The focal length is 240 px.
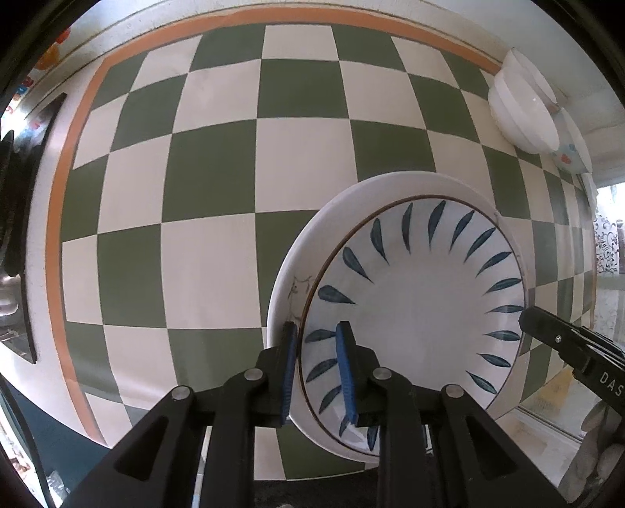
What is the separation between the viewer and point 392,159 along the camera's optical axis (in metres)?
0.156

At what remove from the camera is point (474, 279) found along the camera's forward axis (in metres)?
0.136

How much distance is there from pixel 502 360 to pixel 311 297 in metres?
0.154

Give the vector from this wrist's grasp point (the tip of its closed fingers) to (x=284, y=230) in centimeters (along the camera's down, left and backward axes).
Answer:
(-5.5, 1.8, -1.5)

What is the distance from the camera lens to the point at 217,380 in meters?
0.137

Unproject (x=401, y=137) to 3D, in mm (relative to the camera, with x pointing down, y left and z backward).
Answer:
(-96, -66, -157)

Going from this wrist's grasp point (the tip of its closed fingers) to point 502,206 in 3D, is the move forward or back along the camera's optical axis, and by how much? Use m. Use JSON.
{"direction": "forward", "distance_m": 0.039}

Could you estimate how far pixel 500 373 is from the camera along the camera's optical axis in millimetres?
126

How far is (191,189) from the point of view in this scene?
0.455 ft

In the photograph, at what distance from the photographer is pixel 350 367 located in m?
0.081

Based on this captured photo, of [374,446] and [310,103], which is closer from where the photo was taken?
[374,446]

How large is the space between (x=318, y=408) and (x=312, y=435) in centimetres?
1.6

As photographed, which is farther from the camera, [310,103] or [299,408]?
[310,103]

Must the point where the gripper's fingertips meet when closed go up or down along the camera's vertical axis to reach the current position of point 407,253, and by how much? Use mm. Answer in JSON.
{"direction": "up", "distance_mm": 41}

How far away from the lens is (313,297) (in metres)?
0.112

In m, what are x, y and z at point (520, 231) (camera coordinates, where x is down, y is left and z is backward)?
(-0.032, -0.203, -0.172)

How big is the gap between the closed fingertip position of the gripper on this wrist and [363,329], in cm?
2.8

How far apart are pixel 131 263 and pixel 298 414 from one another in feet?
0.475

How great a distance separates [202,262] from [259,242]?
0.039m

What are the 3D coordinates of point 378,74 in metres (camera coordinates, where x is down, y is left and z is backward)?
(-0.166, -0.055, -0.157)

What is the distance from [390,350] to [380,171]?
0.119 metres

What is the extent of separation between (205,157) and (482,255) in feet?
0.643

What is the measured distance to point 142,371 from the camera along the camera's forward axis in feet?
0.427

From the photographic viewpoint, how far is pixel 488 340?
13.9 centimetres
